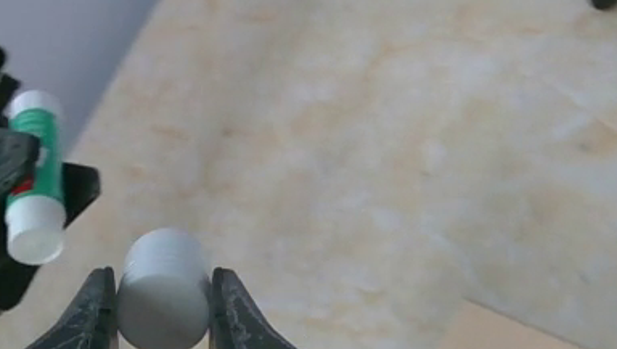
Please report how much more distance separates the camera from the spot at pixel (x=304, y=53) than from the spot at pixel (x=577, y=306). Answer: 9.1 inches
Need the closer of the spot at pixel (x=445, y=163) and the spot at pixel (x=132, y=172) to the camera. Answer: The spot at pixel (x=445, y=163)
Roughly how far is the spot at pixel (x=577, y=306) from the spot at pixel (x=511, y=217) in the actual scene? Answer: 2.7 inches
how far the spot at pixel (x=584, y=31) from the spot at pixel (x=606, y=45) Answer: 0.8 inches
